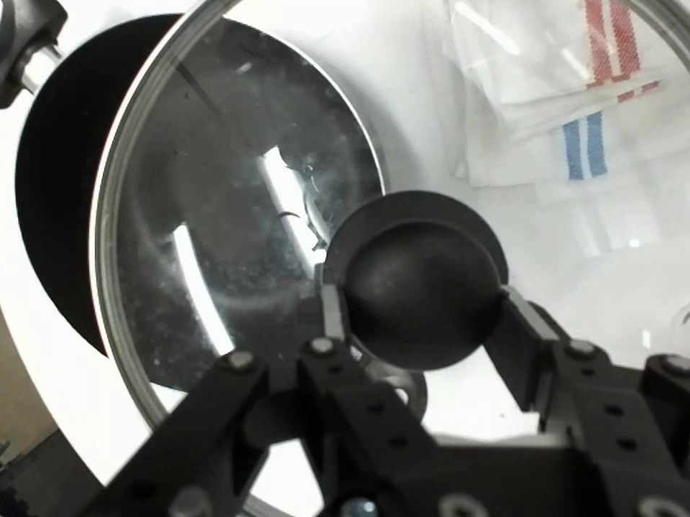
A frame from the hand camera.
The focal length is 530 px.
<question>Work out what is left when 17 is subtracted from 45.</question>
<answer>28</answer>
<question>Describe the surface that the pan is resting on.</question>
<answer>A smooth white surface</answer>
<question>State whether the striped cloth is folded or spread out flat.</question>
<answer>Folded</answer>
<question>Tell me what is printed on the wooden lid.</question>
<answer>The lid is clear glass, not wooden.</answer>
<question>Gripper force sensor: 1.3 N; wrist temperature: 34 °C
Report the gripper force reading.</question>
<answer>The gripper force sensor reads 1.3 N.</answer>
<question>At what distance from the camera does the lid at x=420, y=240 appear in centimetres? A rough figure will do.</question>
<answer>16 centimeters</answer>
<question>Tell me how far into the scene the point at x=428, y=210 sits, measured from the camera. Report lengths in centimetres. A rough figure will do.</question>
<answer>17 centimeters</answer>
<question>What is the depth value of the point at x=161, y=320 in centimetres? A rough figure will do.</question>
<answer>24 centimeters</answer>
